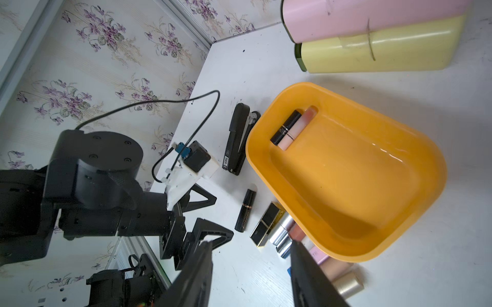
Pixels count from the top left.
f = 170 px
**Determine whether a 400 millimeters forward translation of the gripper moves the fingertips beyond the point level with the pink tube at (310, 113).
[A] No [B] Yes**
B

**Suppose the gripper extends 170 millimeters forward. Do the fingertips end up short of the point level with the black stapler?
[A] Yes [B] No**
A

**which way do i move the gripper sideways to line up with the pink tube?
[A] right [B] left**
A

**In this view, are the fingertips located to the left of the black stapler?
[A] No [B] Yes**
A

